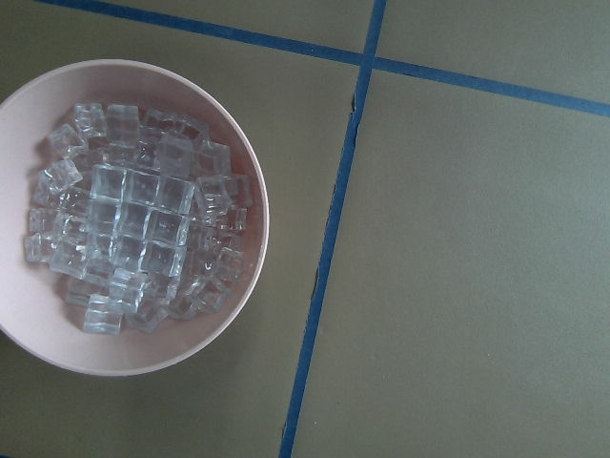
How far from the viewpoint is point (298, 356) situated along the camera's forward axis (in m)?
0.376

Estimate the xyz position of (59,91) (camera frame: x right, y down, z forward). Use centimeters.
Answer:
(-16.6, -9.2, 29.5)

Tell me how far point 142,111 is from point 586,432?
1.481 ft

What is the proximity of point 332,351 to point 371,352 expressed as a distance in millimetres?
33

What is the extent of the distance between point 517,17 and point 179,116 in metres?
0.289

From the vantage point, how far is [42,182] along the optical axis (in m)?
0.330

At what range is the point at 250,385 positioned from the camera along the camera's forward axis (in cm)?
37.7

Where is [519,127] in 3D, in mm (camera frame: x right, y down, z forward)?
(179, -84, 370)

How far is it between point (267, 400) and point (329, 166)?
8.12 inches

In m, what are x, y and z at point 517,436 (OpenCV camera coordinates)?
(0.180, 0.179, 0.376)

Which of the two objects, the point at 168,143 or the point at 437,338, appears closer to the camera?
the point at 168,143

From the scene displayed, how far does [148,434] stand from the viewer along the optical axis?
1.242ft

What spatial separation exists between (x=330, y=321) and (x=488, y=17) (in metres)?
0.287

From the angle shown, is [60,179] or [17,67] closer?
[60,179]

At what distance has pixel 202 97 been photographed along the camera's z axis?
282 mm

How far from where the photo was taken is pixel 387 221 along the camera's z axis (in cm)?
37.3

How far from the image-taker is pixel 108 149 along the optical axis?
327 millimetres

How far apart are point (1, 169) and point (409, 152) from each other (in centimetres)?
30.7

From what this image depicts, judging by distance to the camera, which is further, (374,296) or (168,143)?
(374,296)

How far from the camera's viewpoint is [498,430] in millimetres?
376

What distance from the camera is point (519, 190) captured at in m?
0.371
